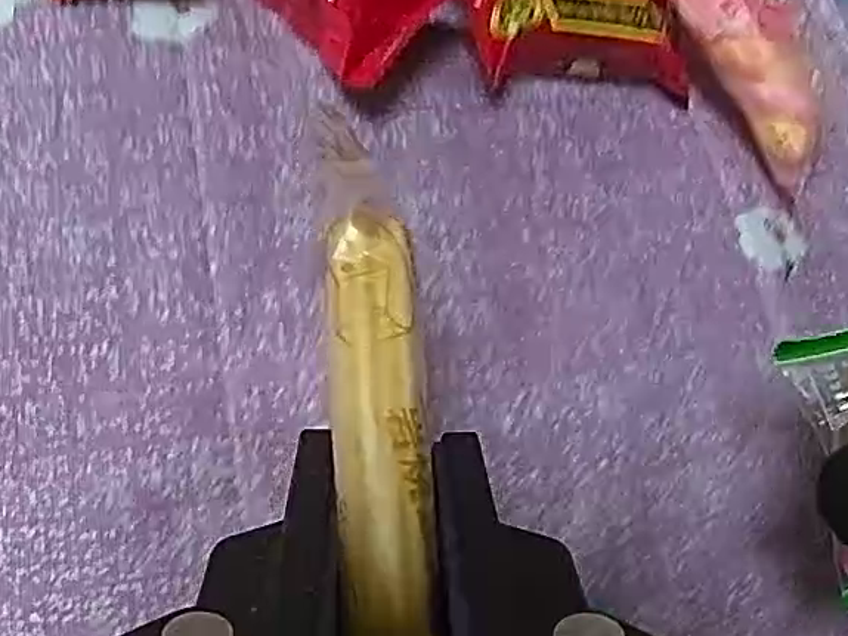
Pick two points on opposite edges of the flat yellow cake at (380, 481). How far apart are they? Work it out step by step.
Physical size: about 1.2 cm
Edges: (336, 485), (432, 478)
Size in the image = sqrt((432 - 336)^2 + (485 - 478)^2) = 96 px
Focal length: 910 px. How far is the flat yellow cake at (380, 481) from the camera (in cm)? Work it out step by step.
Depth = focal length * physical size / size in the image = 910 * 1.2 / 96 = 11.4 cm
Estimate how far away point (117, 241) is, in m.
0.155
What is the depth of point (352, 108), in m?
0.183
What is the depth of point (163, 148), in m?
0.166
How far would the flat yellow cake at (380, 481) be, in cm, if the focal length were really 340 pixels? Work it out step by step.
Depth = focal length * physical size / size in the image = 340 * 1.2 / 96 = 4.2 cm
